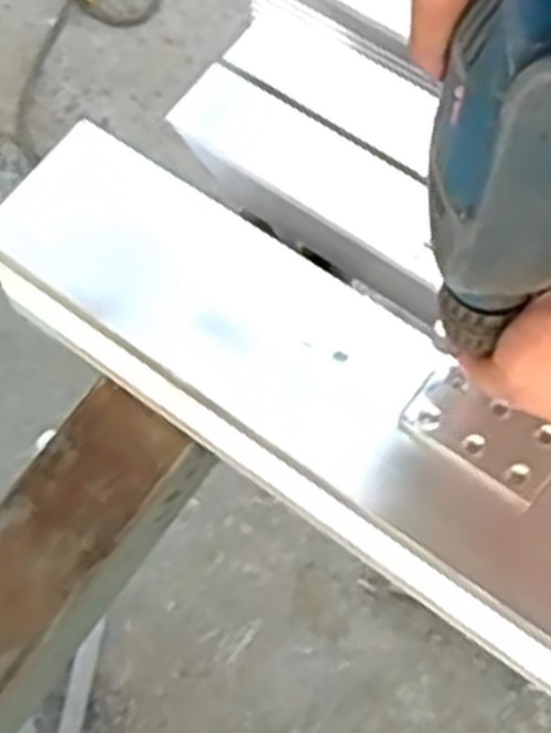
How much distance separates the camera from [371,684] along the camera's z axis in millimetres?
1049

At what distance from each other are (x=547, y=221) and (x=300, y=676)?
2.420 ft

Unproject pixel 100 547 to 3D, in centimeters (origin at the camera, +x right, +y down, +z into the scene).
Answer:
(-10.7, 11.0, 65.8)

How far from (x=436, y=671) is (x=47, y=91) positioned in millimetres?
828

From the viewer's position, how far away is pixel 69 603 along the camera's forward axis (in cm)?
64.6

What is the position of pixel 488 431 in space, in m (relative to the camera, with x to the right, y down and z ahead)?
(0.110, 0.034, 0.574)

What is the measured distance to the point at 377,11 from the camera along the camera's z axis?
2.423 feet

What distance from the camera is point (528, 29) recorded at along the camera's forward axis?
1.161ft

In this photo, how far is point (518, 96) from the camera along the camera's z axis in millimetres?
354

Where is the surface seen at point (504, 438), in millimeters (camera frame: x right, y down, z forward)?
(118, 38, 572)

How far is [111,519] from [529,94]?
0.40m

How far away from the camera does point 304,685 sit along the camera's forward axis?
1053mm

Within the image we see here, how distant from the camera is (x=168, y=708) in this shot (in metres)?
1.05

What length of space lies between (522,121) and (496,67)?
2.0 cm

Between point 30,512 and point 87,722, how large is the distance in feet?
1.50

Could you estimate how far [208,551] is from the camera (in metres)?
1.11

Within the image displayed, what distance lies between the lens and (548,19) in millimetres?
353

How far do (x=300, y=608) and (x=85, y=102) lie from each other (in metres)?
0.68
